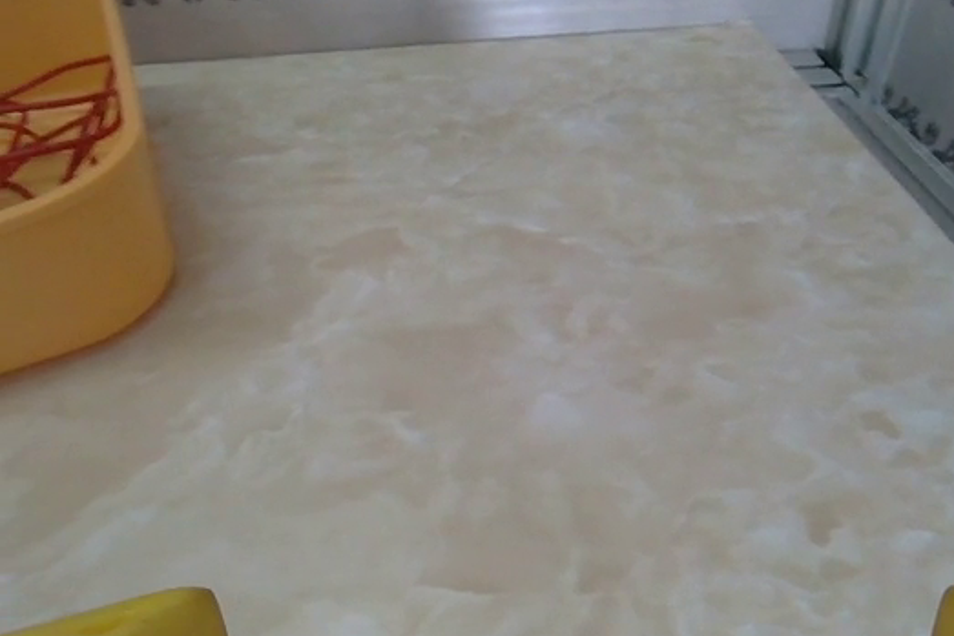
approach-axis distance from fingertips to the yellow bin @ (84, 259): 15.7 centimetres
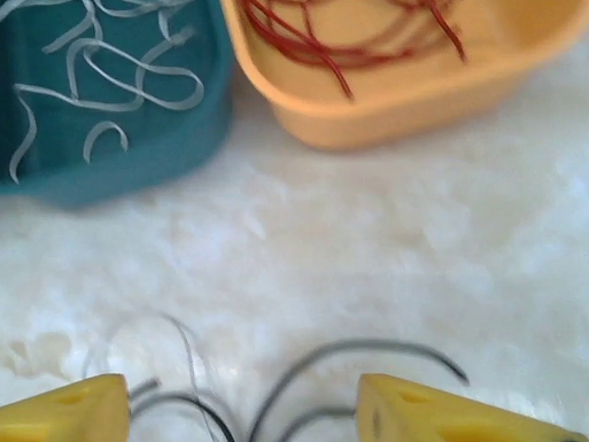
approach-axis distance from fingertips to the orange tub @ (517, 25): 20.0 centimetres
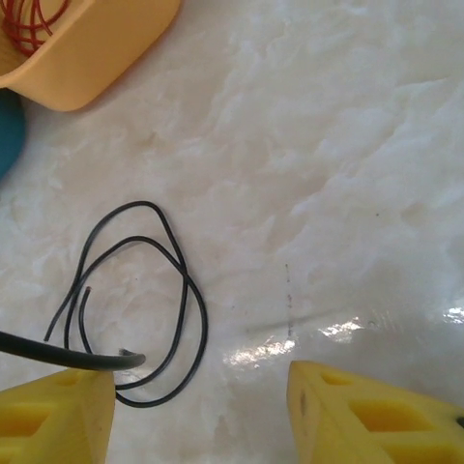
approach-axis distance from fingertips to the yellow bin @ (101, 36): 20.0 centimetres
